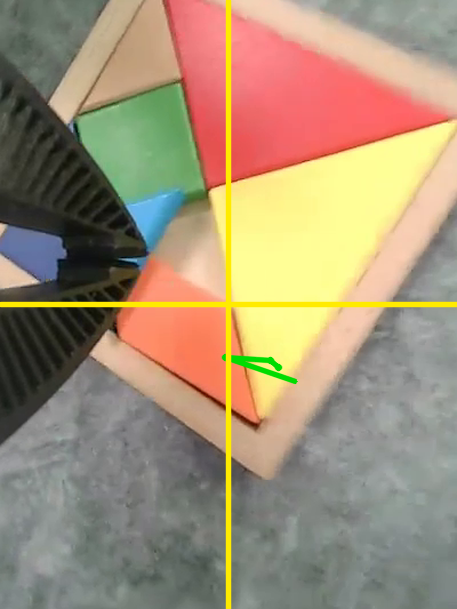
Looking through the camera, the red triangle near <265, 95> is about 15 cm away.
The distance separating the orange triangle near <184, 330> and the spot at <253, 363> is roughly 2 cm.
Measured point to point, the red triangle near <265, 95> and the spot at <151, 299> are 7 cm apart.
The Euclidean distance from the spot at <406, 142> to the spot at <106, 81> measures 9 cm.
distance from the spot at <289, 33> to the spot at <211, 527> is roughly 15 cm
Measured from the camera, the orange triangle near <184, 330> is 15 cm away.
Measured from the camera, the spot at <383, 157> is 14 cm away.
